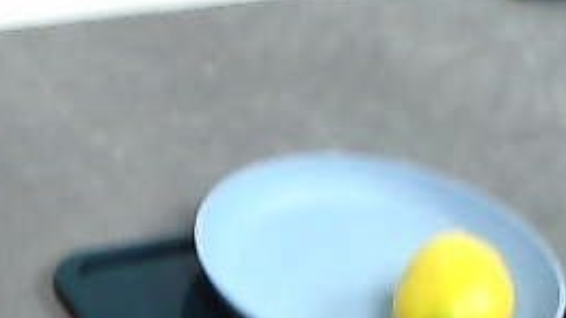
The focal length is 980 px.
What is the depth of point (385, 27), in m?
0.919
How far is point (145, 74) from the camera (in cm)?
78.7
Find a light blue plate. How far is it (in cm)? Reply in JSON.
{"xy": [307, 236], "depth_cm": 60.4}
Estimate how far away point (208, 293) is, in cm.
54.7
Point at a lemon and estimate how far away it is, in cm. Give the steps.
Position in the image: (456, 297)
Edge pixels: (396, 295), (513, 295)
Span in pixels = 513 - 396 = 117 px
True span: about 5.6 cm
Distance = focal length * true span / span in pixels = 980 * 5.6 / 117 = 46.9 cm
